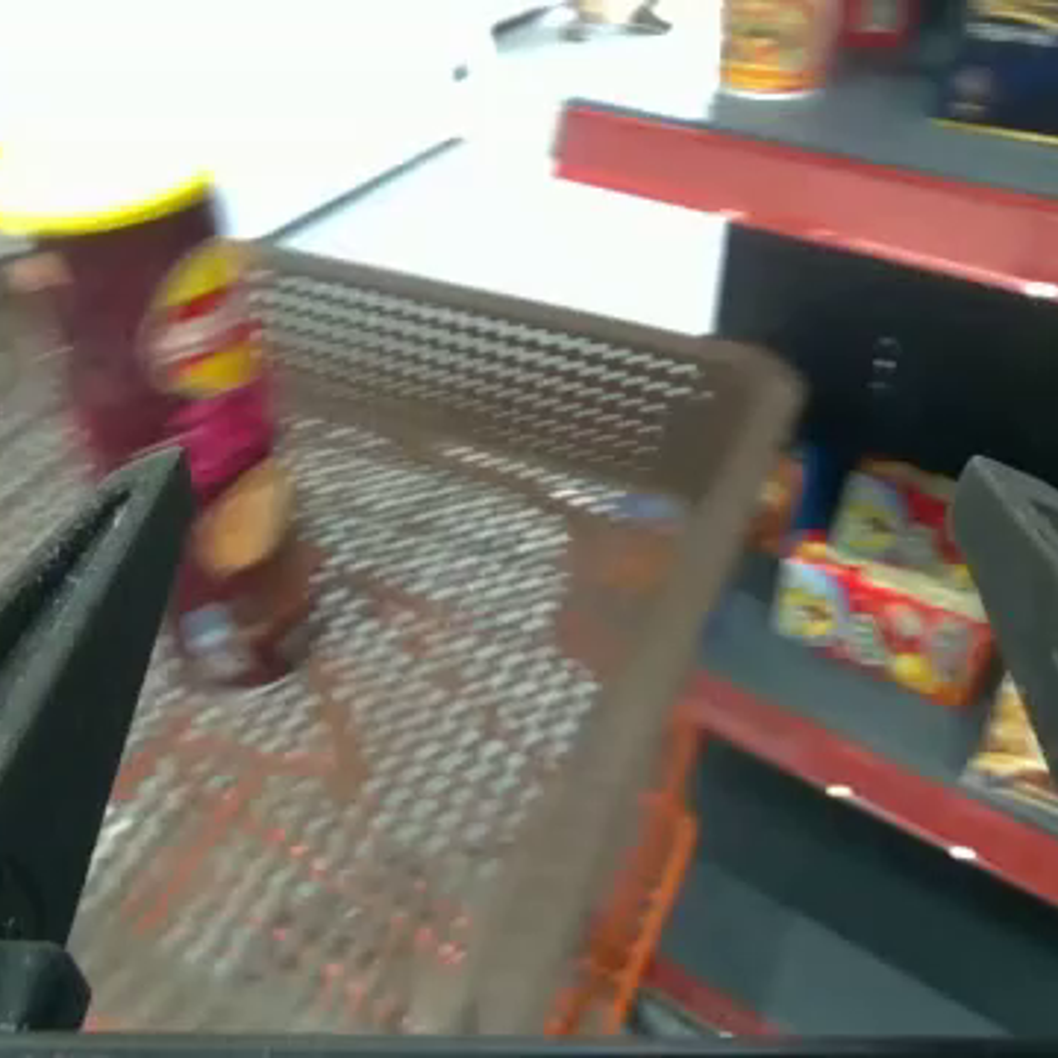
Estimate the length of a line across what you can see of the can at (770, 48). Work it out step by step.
Actual span ~ 5.7 cm
Endpoints: (721, 48), (833, 48)
Span in the image = 833 - 721 = 112 px
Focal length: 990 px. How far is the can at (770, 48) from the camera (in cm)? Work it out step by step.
Depth = focal length * actual span / span in the image = 990 * 5.7 / 112 = 50.4 cm
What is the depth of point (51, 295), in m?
0.256
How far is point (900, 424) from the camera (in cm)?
71.5
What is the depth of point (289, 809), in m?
0.337
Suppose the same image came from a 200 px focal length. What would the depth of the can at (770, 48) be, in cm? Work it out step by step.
Depth = focal length * actual span / span in the image = 200 * 5.7 / 112 = 10.2 cm
